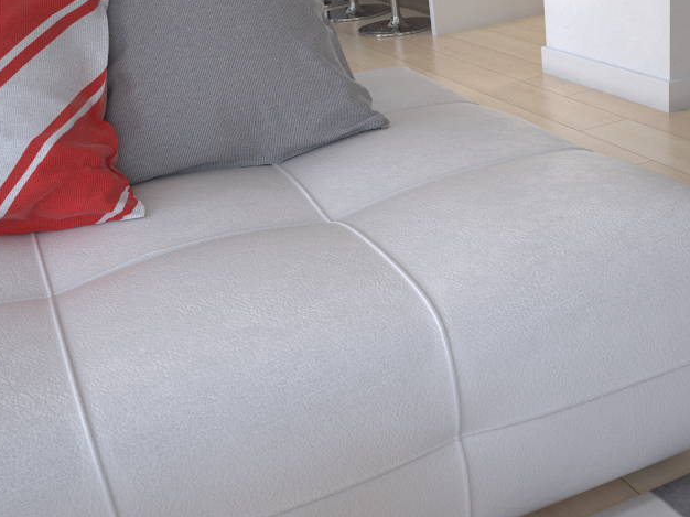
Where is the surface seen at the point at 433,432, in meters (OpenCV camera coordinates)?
(0.11, 0.21, 1.18)

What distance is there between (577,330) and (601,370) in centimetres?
7

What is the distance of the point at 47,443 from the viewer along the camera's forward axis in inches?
40.9

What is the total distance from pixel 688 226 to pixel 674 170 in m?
1.42

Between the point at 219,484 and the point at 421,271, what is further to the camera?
the point at 421,271

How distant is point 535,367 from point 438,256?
190mm

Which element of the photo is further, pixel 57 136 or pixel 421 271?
pixel 57 136

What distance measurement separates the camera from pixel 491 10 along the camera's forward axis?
469 cm

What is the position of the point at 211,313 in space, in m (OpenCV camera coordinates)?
(-0.16, 0.07, 1.18)

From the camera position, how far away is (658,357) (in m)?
1.26

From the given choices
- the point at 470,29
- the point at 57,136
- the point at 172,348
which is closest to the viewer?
the point at 172,348

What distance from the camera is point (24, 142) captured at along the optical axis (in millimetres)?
1481

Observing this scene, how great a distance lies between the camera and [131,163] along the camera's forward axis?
1634 millimetres

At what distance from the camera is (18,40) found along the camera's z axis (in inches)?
59.6

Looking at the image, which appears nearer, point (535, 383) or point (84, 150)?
point (535, 383)

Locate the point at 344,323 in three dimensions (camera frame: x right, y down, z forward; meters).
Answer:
(0.00, 0.08, 1.15)

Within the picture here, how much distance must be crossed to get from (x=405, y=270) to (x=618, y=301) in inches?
10.8

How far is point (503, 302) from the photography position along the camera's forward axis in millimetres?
1177

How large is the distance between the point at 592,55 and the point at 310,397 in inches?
104

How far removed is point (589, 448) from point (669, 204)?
345 millimetres

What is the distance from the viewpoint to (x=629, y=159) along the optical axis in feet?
8.94

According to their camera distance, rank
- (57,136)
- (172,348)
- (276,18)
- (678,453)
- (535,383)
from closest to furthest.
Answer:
(172,348) < (535,383) < (678,453) < (57,136) < (276,18)

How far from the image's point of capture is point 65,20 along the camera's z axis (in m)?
1.57
